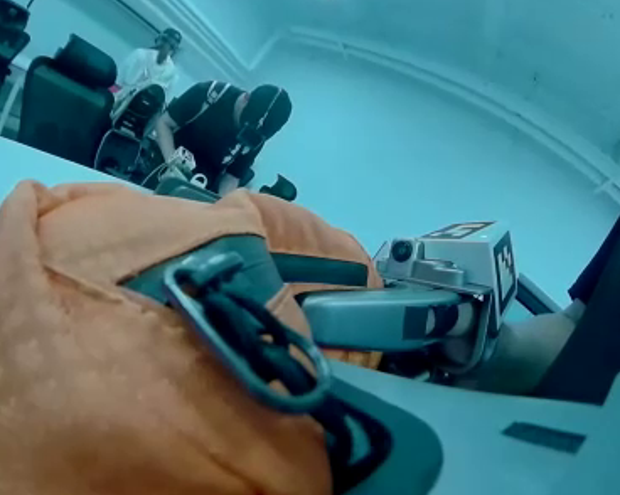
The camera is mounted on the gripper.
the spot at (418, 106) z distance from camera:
2171 millimetres
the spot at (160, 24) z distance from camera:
1933 millimetres
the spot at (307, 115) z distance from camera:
2438 millimetres
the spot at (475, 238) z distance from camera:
180 millimetres
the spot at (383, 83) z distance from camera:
2273 millimetres
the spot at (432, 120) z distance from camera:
2131 millimetres
